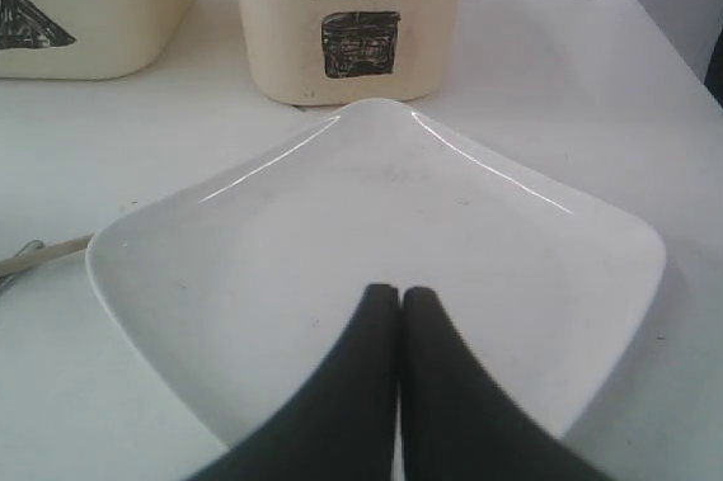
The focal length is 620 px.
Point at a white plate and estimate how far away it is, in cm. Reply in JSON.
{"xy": [375, 201], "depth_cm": 40.8}
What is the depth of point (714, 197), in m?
0.434
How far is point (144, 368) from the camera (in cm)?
30.2
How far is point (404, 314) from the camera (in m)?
0.102
